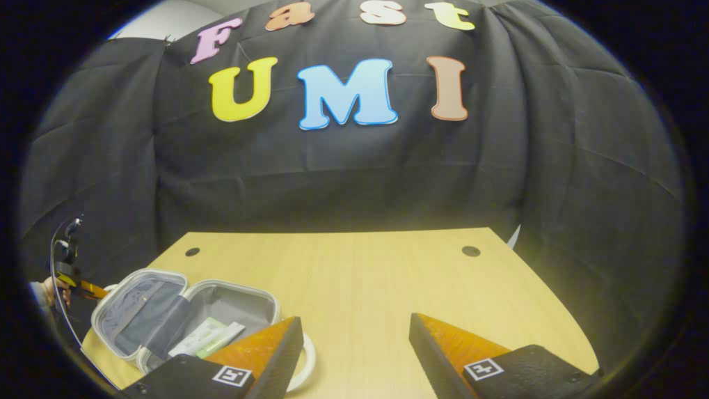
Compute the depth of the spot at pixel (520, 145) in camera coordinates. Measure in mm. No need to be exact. 619 millimeters
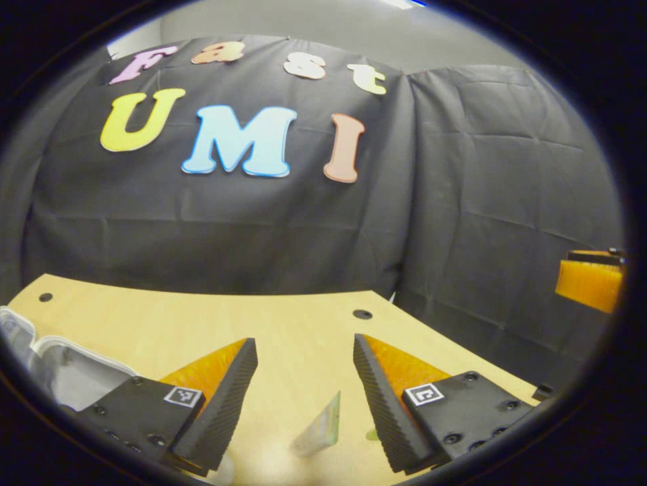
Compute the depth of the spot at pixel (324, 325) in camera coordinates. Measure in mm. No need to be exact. 488 millimeters
